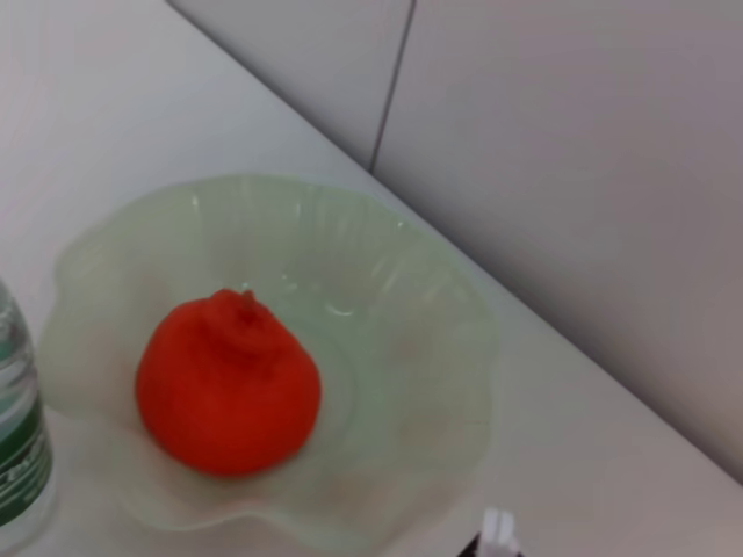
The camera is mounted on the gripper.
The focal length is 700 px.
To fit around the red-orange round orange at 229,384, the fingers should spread 8.6 centimetres.
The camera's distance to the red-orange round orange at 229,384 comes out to 30.6 centimetres.
